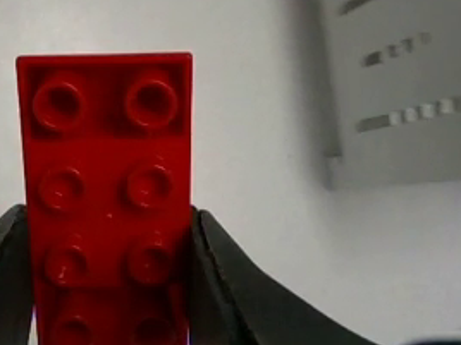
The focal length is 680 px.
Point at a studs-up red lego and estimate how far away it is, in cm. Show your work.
Pixel: (104, 117)
Opposite edges: (27, 205), (190, 201)
Apparent size = √((190 − 27)² + (205 − 201)²) = 163 px
Real size ≈ 3.2 cm
Depth = focal length × real size ÷ apparent size = 680 × 3.2 ÷ 163 = 13.3 cm
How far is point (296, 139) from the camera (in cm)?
38.0
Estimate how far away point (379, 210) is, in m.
0.387
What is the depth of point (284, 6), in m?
0.387
